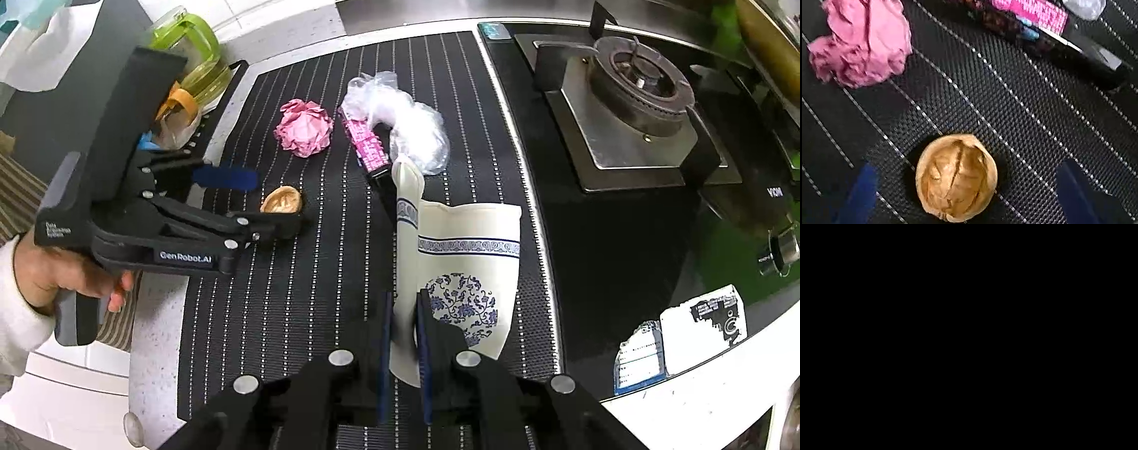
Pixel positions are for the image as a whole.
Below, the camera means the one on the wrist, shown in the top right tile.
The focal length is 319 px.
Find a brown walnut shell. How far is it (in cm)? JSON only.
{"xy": [956, 176], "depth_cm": 13.6}
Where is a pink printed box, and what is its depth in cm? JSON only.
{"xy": [1005, 3], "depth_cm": 14.2}
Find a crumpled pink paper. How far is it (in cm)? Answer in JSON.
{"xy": [861, 32], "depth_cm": 11.8}
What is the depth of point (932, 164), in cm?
13.3
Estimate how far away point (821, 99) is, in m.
0.15
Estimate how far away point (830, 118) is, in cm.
14.4
